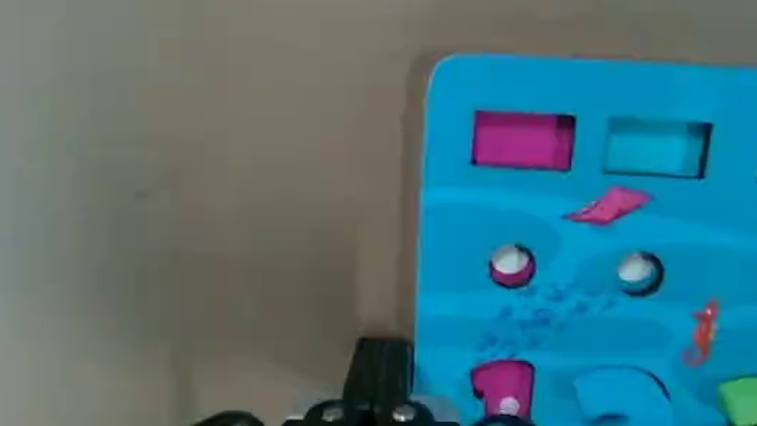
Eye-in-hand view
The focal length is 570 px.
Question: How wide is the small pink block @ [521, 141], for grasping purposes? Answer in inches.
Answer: 0.5 inches

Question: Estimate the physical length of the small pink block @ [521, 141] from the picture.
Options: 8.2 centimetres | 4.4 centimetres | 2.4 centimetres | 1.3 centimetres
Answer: 2.4 centimetres

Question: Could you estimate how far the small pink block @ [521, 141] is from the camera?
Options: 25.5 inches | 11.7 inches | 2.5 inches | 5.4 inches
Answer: 5.4 inches

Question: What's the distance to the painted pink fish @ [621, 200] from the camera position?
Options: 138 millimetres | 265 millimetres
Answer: 138 millimetres

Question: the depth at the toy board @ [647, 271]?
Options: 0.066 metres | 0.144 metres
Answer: 0.144 metres

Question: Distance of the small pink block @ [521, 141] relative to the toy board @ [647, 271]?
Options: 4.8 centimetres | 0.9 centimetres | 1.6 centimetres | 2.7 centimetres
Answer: 4.8 centimetres

